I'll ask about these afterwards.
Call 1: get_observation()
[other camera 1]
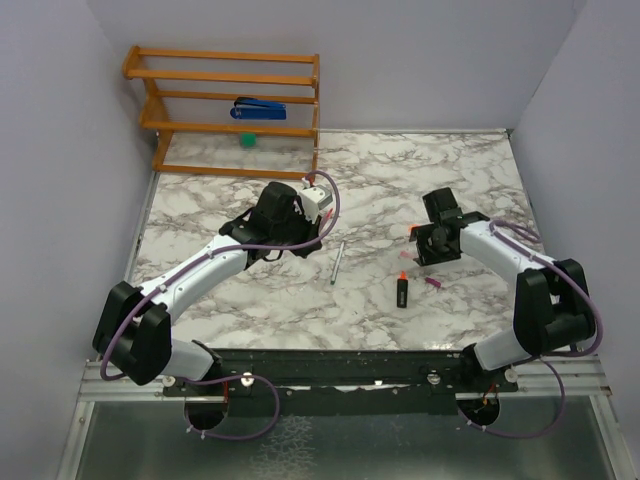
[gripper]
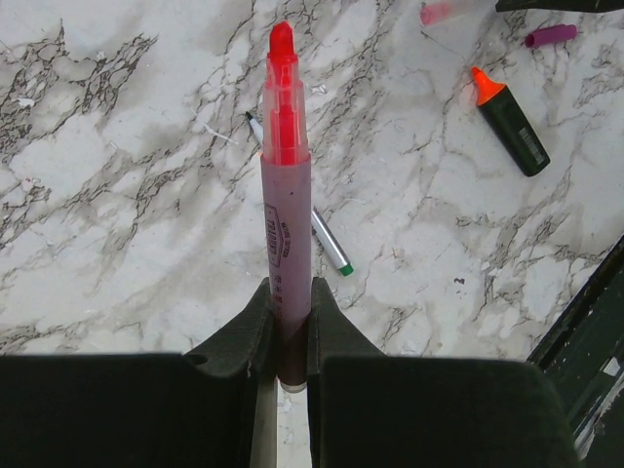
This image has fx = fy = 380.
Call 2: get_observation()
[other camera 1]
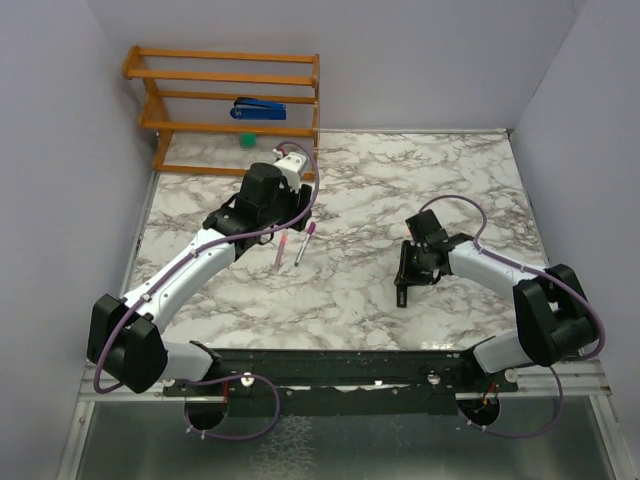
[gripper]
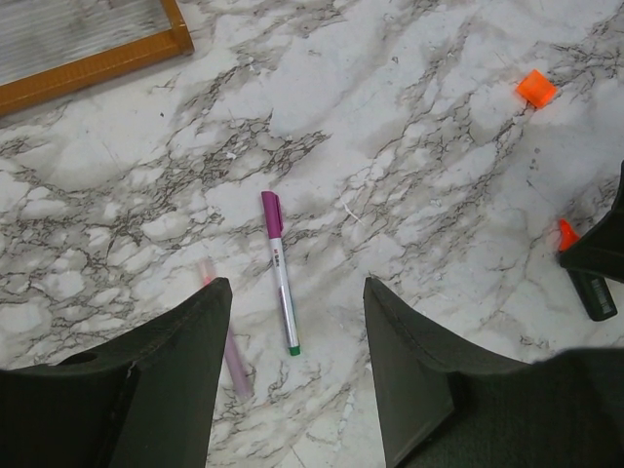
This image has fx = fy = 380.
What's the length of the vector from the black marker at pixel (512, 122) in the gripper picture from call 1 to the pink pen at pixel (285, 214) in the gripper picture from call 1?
~278 mm
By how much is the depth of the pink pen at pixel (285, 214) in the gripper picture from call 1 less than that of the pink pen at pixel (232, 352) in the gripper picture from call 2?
228 mm
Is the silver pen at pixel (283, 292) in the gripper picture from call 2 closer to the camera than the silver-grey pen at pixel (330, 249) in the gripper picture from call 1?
no
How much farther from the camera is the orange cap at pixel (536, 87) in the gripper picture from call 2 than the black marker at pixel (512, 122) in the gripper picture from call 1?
70 mm
